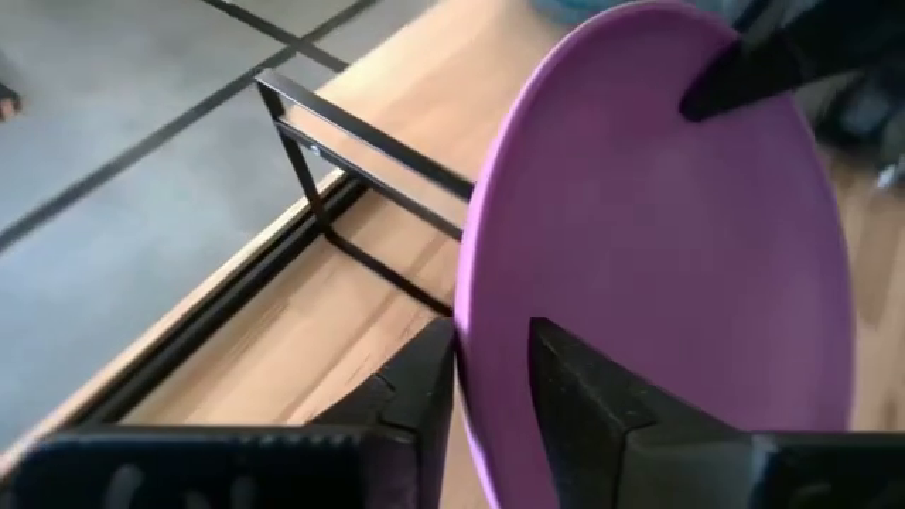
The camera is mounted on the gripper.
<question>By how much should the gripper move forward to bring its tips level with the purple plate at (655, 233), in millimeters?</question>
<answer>66 millimetres more.</answer>
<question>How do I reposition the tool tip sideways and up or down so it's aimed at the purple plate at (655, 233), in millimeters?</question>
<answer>64 millimetres to the right and 6 millimetres up in the tool frame.</answer>
